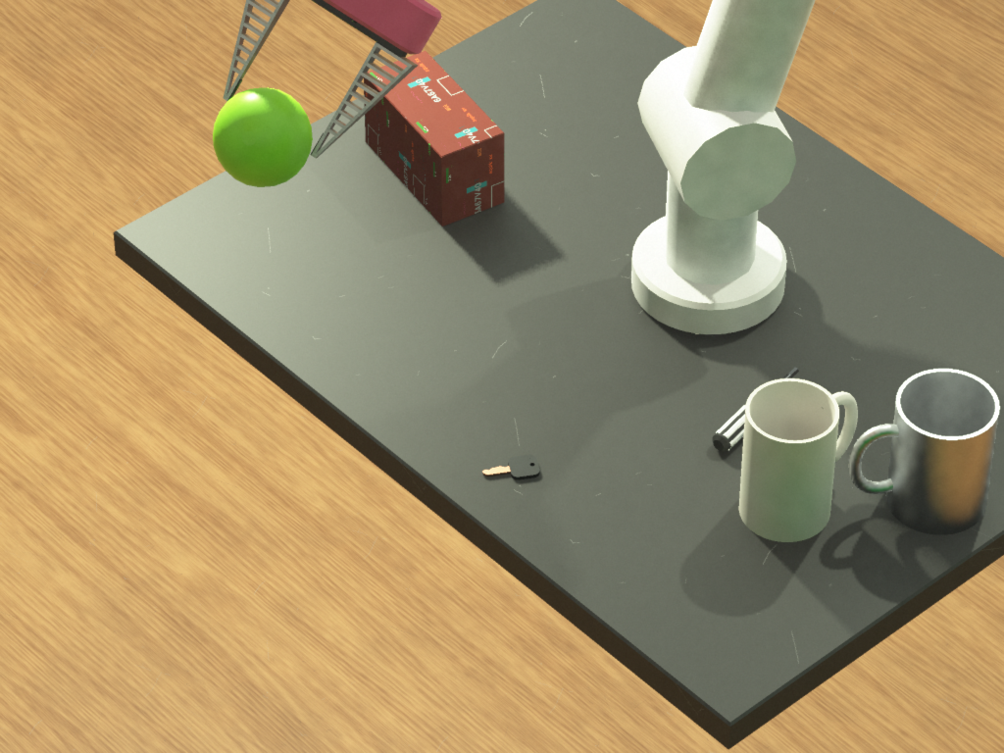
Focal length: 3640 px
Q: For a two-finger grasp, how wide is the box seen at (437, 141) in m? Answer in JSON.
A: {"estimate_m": 0.13}
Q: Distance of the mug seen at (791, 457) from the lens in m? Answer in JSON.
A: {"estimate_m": 2.77}
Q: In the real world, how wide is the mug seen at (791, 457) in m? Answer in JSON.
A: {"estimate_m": 0.07}
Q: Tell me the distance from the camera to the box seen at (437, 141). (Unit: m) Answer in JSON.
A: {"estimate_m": 3.07}
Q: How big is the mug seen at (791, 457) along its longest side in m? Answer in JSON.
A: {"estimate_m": 0.13}
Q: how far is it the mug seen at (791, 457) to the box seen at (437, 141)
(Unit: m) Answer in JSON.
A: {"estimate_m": 0.48}
